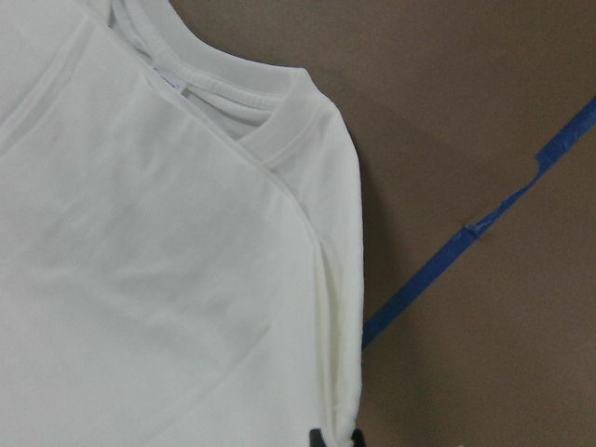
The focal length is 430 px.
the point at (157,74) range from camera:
29 centimeters
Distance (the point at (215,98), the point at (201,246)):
10 centimeters
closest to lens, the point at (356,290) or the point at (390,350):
the point at (356,290)
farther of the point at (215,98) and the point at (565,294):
the point at (215,98)
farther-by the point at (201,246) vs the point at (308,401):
9 centimeters
